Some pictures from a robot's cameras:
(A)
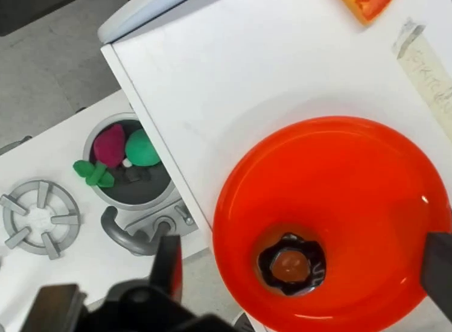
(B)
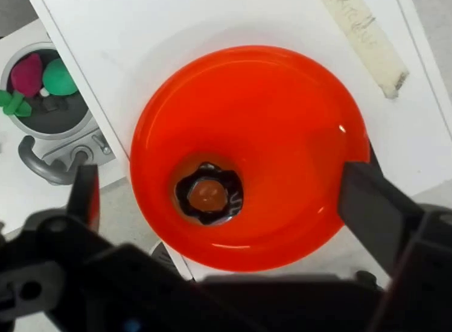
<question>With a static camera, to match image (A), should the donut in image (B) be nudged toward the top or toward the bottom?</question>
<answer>toward the bottom</answer>
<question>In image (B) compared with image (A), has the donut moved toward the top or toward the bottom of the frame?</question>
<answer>toward the top</answer>
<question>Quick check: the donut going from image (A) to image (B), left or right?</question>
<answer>left</answer>
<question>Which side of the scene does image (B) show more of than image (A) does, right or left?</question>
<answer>right</answer>
